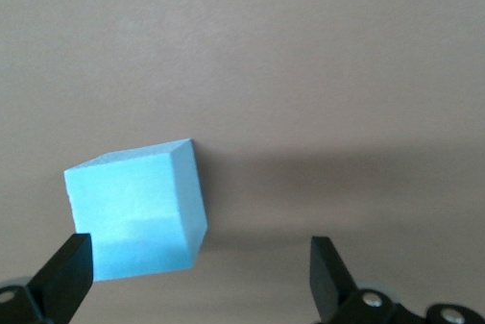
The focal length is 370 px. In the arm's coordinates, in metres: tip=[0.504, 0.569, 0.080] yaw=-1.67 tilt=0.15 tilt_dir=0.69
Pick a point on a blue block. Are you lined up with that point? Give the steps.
Blue block: at (135, 198)
Going straight down, the gripper lands at: (225, 195)
Error right in the picture ≈ -0.040 m
Error up in the picture ≈ 0.012 m
Picture right, in the arm's axes = (cos(yaw), sin(yaw)) = (cos(-1.67), sin(-1.67)) = (-0.099, -0.995)
Picture up, in the arm's axes = (-sin(yaw), cos(yaw)) = (0.995, -0.099)
Move = error right × picture right + error up × picture up = -0.040 × (-0.099, -0.995) + 0.012 × (0.995, -0.099) = (0.016, 0.039) m
New position = tip + move = (0.504, 0.569) + (0.016, 0.039) = (0.520, 0.608) m
Length of the move = √(0.016² + 0.039²) = 0.042 m
Lined up (within 0.02 m)? 0.042 ≥ 0.02, so no
